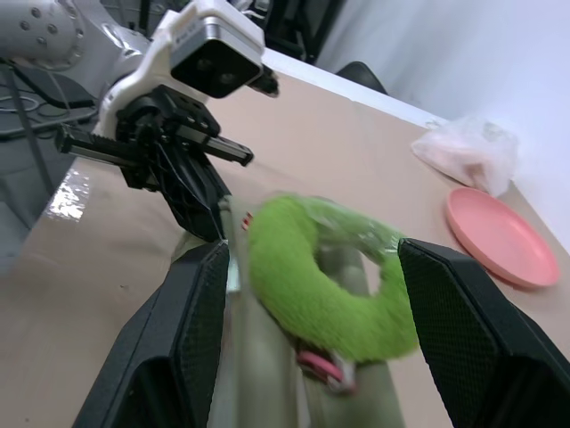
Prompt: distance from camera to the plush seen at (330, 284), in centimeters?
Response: 14.2 centimeters

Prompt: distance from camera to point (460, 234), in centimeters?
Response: 50.3 centimeters

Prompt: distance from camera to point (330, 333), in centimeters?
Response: 13.3 centimeters

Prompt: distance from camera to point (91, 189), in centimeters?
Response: 32.1 centimeters

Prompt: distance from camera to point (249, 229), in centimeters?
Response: 15.4 centimeters

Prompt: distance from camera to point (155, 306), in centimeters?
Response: 7.0 centimeters

